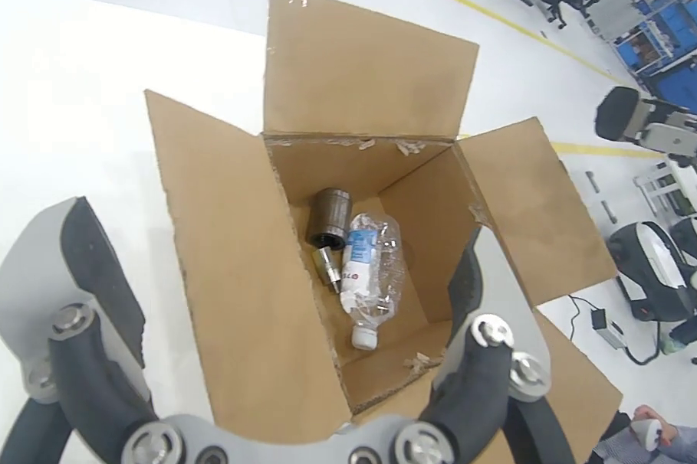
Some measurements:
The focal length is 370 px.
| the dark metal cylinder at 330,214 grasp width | 2.1 in. |
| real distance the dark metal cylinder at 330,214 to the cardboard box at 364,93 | 6.7 in. |
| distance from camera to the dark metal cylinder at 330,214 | 19.0 in. |
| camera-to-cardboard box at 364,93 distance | 14.4 in. |
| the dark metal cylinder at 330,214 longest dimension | 3.2 in. |
